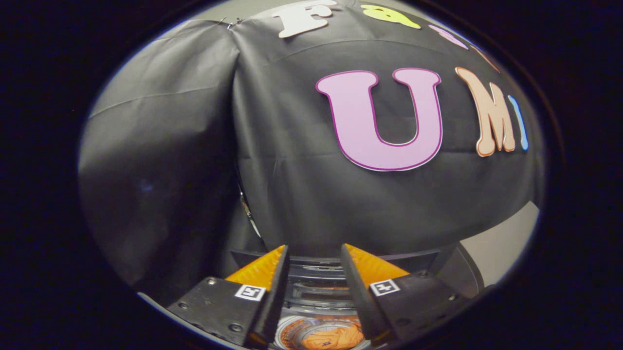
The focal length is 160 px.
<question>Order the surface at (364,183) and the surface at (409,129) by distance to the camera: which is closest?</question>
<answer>The surface at (409,129)</answer>
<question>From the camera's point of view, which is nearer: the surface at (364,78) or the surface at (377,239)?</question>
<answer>The surface at (364,78)</answer>
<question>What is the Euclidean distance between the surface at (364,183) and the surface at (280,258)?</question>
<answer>~32.1 cm</answer>
